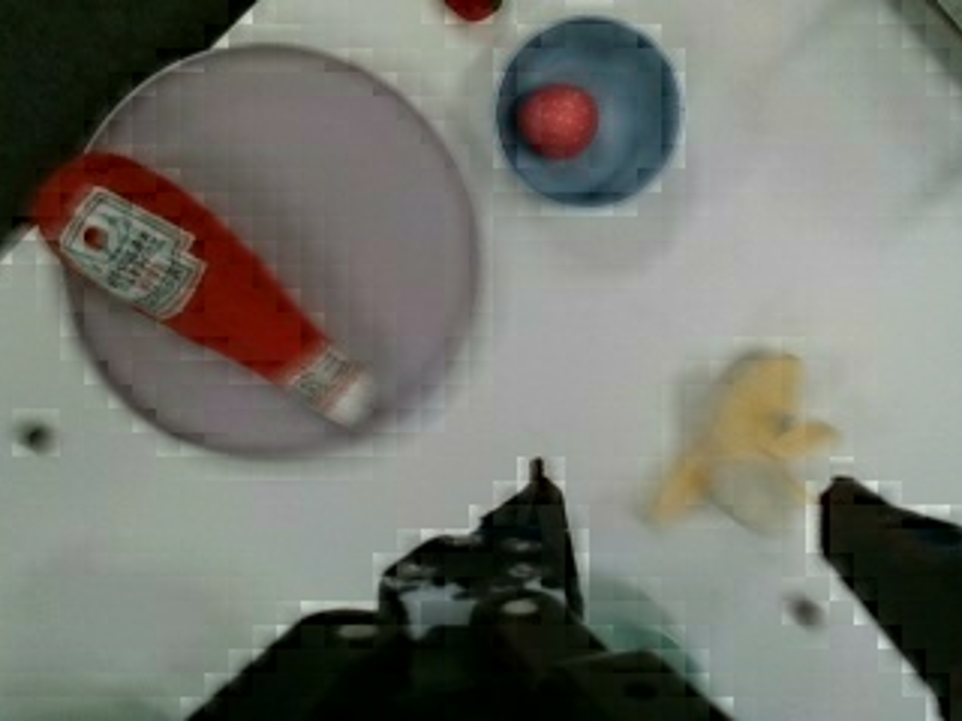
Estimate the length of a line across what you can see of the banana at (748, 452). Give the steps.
Real span ≈ 6.7 cm
Edge pixels: (711, 430), (801, 484)
Span in pixels = √((801 - 711)² + (484 - 430)²) = 105 px
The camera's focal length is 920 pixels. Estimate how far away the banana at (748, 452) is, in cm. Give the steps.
Depth = focal length · real span / span in pixels = 920 · 6.7 / 105 = 58.7 cm
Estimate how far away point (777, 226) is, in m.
0.593
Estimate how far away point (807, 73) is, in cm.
59.3
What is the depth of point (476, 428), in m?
0.591
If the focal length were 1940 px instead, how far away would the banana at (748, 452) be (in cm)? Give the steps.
Depth = focal length · real span / span in pixels = 1940 · 6.7 / 105 = 123.8 cm
